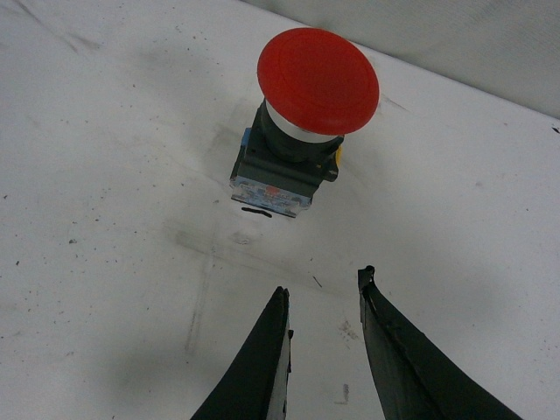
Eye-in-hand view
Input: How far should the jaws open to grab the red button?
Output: The span of the red button from edge to edge is 1.5 in.
